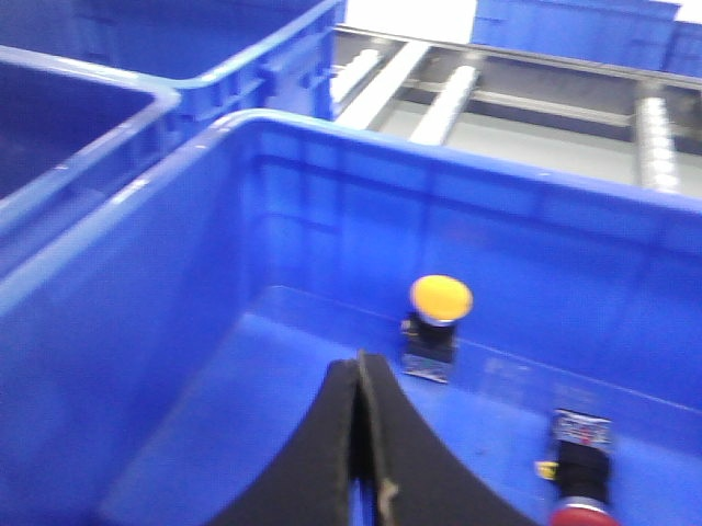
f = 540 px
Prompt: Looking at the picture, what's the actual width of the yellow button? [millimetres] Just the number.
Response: 40

